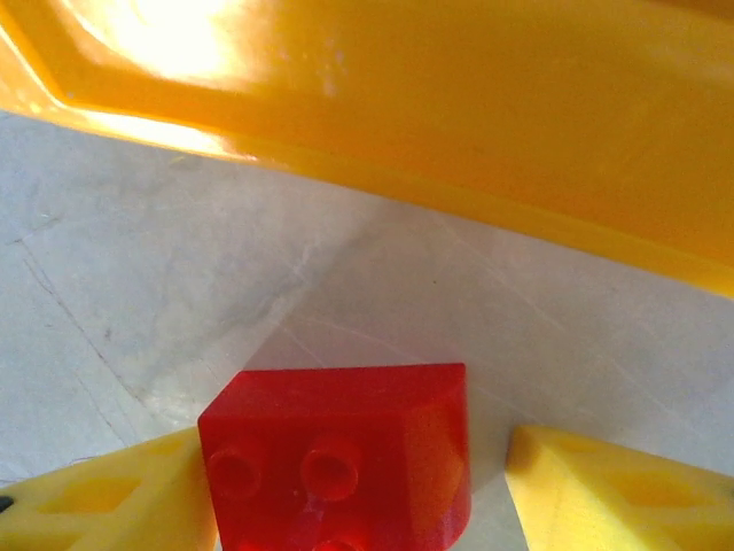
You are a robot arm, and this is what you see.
Is the red brick at 338,455 nearer to the point the photo was taken from than the surface at 496,456? Return a boolean.
True
How far does the table at 138,299 sit from the red brick at 338,455?
5.5 centimeters
Give the depth of the table at 138,299 relative to the camera.
9.5 centimeters
What is the direct line distance between the surface at 428,317 and the surface at 496,456?
3.3 centimeters
Estimate depth: the surface at 457,474.
8.3 centimeters
